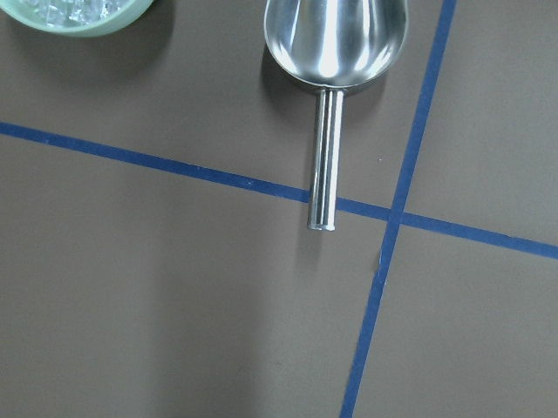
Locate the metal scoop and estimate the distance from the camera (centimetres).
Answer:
column 336, row 39, 29.2 cm
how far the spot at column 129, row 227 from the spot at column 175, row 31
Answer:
Roughly 16.1 cm
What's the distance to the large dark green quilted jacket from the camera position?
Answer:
No large dark green quilted jacket in this image
